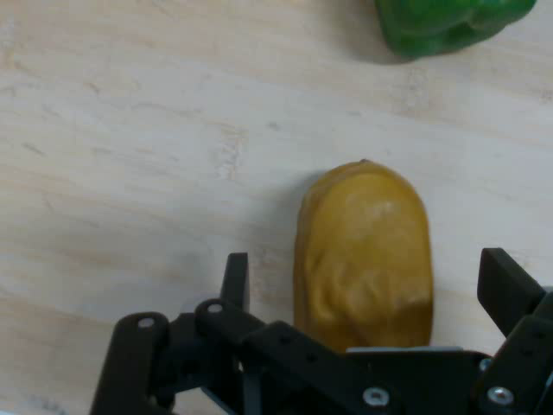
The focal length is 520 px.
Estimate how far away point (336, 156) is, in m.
0.24
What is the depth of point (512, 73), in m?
0.25
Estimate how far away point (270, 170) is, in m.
0.24
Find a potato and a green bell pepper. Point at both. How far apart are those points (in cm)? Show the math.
Potato: at (365, 258), depth ≈ 18.9 cm
Green bell pepper: at (448, 22), depth ≈ 20.1 cm
Difference across the image ≈ 9.5 cm
Depth difference = 20.1 − 18.9 = 1.2 cm
Distance = √(difference across the image² + depth difference²) = √(9.5² + 1.2²) = 9.6 cm
